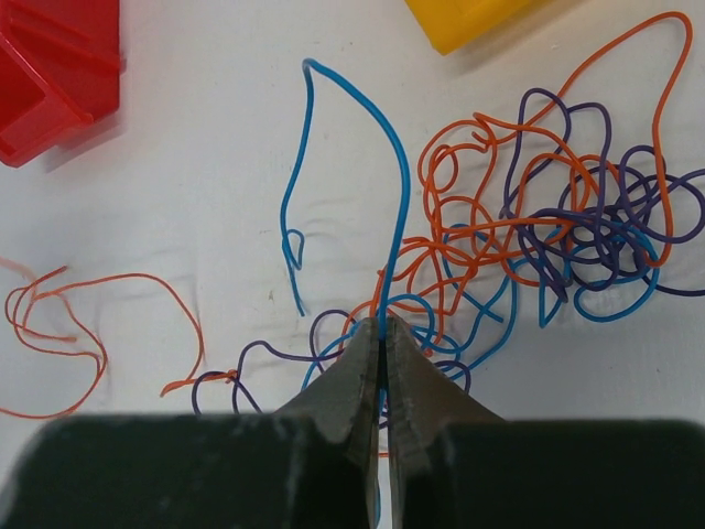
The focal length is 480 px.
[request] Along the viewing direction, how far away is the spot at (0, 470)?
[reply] Around 17.1 inches.
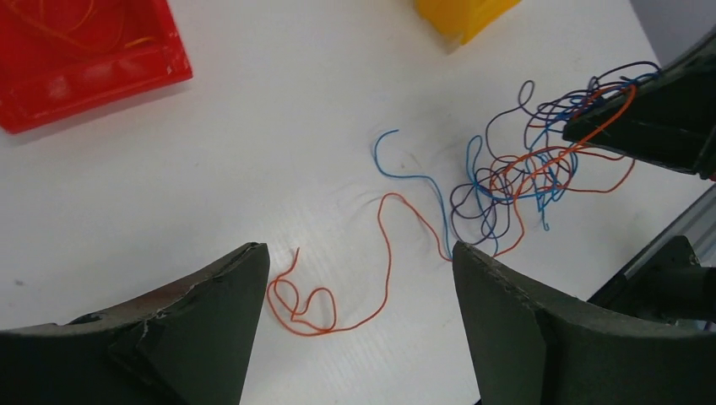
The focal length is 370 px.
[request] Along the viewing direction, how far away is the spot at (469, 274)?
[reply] Around 5.0 inches.
